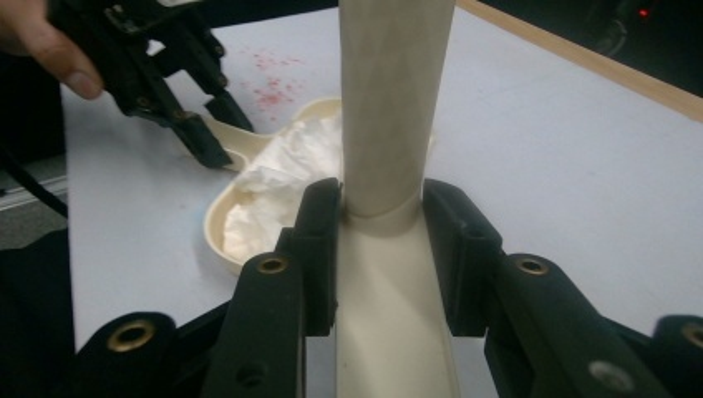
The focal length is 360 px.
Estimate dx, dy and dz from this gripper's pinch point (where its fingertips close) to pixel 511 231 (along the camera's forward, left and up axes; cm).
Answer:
(11.9, -9.5, -1.2)

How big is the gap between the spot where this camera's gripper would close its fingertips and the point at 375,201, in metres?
0.02

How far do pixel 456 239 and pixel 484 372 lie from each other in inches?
4.84

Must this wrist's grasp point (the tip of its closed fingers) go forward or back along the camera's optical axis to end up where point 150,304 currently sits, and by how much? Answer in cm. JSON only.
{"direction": "forward", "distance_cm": 8.1}

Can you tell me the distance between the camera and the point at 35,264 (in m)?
0.28

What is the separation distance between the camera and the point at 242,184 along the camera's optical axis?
0.718 feet

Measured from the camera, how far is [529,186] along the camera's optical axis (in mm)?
261

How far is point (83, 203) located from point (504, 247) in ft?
0.92

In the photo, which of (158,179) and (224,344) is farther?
(158,179)

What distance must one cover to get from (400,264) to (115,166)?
0.26 meters

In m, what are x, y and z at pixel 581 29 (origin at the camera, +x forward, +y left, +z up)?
(1.440, -0.934, 0.691)

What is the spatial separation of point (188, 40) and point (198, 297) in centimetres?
16.7

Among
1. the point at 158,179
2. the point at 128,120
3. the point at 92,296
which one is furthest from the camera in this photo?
the point at 128,120

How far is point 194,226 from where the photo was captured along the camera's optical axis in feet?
0.75

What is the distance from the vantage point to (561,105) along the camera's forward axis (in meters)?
0.34

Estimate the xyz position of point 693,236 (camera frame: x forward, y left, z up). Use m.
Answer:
(0.233, -0.224, -0.024)

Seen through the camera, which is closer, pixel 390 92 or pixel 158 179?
pixel 390 92

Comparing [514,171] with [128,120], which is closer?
[514,171]

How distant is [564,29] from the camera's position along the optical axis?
54.82 inches

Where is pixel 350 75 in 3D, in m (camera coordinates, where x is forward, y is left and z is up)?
(0.076, 0.000, 0.026)

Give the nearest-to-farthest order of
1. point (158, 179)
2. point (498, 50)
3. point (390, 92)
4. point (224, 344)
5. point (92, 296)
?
point (224, 344) < point (390, 92) < point (92, 296) < point (158, 179) < point (498, 50)

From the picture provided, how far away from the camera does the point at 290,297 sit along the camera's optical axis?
64 millimetres

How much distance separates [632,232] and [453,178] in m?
0.12

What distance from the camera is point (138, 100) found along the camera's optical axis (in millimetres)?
211

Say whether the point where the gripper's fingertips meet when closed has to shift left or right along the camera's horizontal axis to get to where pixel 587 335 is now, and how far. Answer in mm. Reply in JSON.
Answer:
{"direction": "right", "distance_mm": 27}

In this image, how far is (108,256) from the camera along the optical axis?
0.701 feet

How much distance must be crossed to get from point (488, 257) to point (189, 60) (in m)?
0.24
